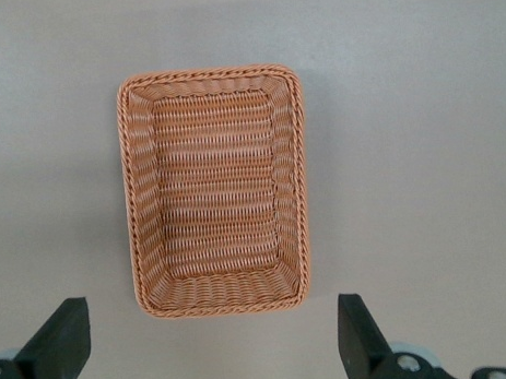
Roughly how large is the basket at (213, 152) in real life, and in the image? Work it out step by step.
Physical span: about 33.9 cm
Opposite edges: (207, 69), (225, 312)
Span in the image = sqrt((225 - 207)^2 + (312 - 69)^2) = 244 px
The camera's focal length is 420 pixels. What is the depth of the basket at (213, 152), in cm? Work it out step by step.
Distance = focal length * physical span / span in the image = 420 * 33.9 / 244 = 58.4 cm
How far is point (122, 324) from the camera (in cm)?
65.7
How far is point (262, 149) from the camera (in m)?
0.62
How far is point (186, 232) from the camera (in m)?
0.64
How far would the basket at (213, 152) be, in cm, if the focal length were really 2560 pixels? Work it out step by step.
Distance = focal length * physical span / span in the image = 2560 * 33.9 / 244 = 355.7 cm
